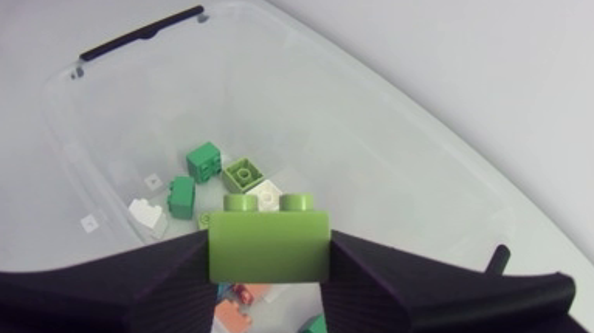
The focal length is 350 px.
- Please tell me the depth of the lime-green brick at column 264, row 247 as seen from the camera. Measure in cm.
- around 9.1 cm
- Give me the longest visible dimension of the lime-green brick at column 264, row 247. Measure in cm.
- around 3.2 cm
